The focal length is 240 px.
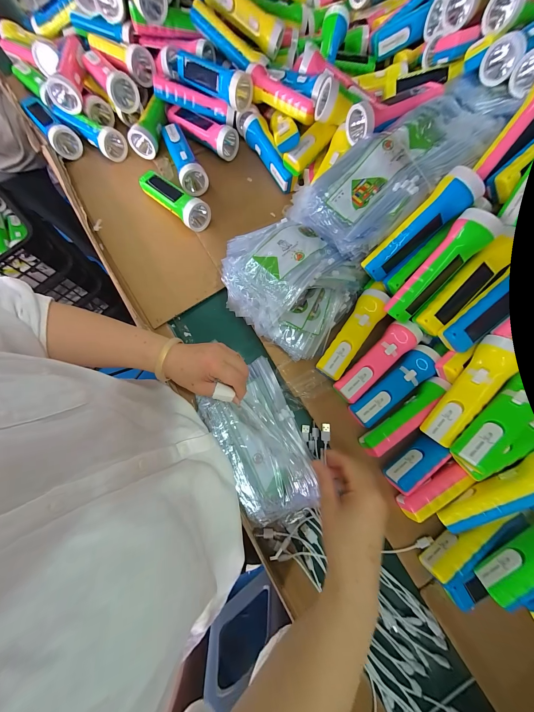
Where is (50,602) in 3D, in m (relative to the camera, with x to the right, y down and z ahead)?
(-0.133, 0.151, 0.149)

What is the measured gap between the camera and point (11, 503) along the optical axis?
6.15 inches

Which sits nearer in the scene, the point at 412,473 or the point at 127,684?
the point at 127,684

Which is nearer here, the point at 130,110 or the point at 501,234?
the point at 501,234

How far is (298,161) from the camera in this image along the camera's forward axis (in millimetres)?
438

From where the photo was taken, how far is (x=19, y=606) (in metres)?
0.141

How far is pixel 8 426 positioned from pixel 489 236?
529 millimetres

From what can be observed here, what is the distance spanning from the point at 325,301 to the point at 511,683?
603 millimetres

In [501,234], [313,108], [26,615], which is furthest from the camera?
[313,108]

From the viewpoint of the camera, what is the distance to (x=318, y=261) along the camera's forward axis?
0.381m

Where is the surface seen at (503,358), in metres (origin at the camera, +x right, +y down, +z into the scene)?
(0.302, 0.003, 0.309)

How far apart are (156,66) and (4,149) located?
0.668 metres

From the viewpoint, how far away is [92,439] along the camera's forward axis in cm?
21.9

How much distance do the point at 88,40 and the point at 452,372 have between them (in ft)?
3.142

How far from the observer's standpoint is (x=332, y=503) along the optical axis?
27.9cm

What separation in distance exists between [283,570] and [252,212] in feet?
2.153

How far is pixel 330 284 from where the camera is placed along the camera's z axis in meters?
0.389

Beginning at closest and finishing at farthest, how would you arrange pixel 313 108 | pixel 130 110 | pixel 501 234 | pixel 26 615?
1. pixel 26 615
2. pixel 501 234
3. pixel 313 108
4. pixel 130 110

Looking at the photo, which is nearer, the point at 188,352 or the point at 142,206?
the point at 188,352

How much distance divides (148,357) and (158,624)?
0.267m

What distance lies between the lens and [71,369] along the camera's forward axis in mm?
262

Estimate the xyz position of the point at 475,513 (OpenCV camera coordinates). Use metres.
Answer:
(0.276, 0.209, 0.321)

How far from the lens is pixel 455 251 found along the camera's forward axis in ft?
1.048
